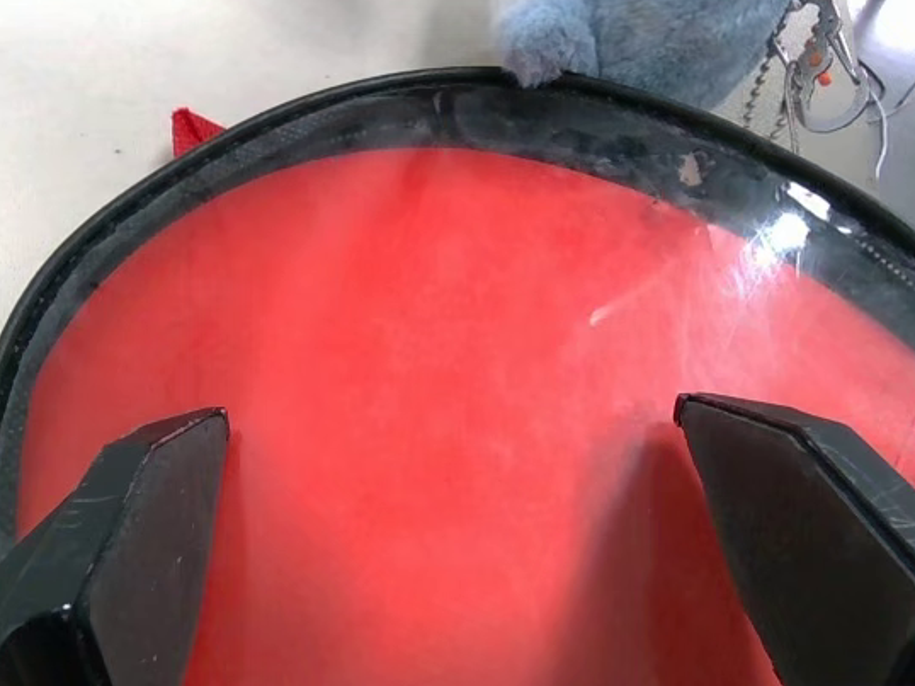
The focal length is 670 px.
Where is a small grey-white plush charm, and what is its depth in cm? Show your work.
Position in the image: (670, 17)
Opposite edges: (495, 22), (778, 22)
Apparent span = 778 - 495 = 283 px
True span ~ 6.4 cm
Depth = focal length * true span / apparent span = 670 * 6.4 / 283 = 15.2 cm
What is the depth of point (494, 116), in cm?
14.0
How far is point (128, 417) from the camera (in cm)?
10.4
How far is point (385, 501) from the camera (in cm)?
10.3
